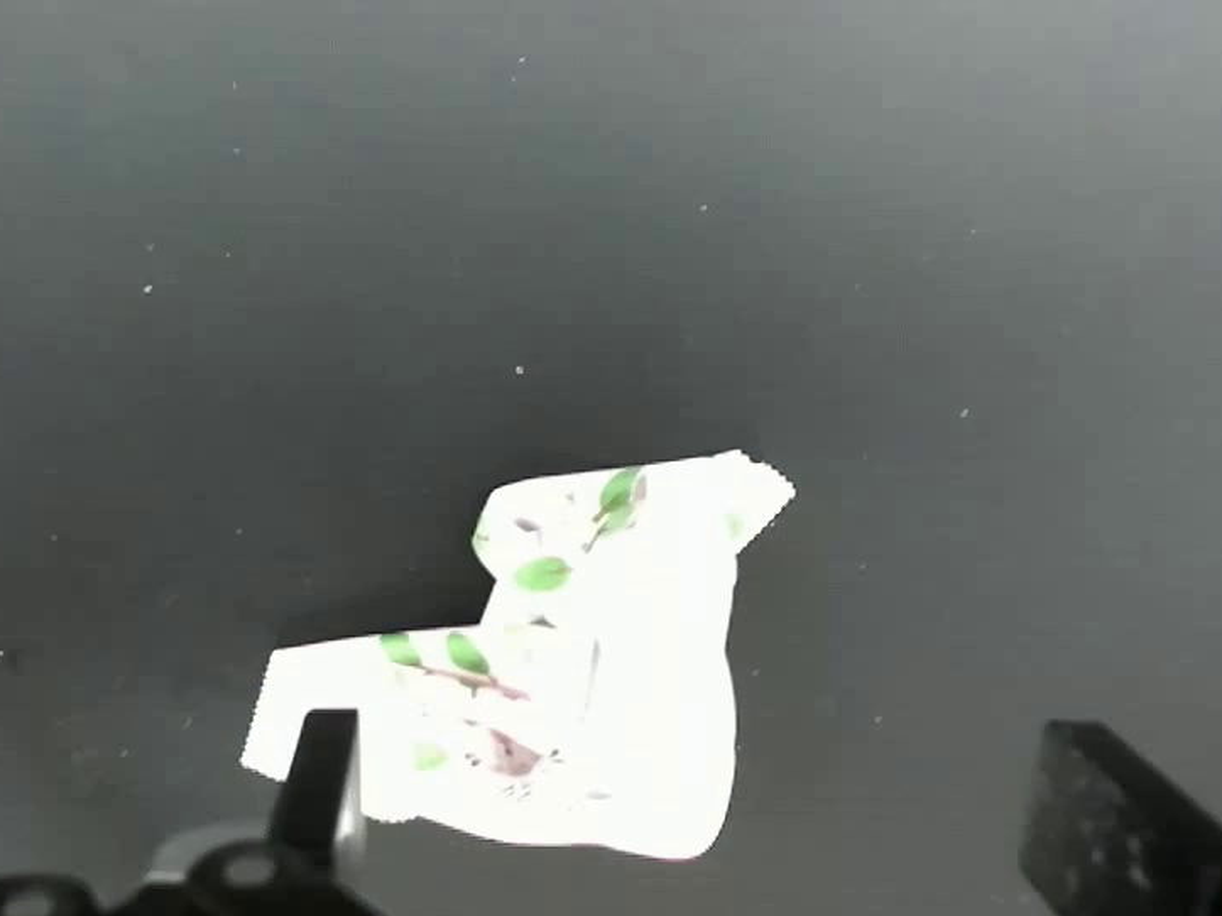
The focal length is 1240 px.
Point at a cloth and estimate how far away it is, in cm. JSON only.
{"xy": [622, 712], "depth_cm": 34.8}
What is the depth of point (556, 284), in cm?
39.3
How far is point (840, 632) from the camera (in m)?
0.441
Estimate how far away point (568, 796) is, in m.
0.358
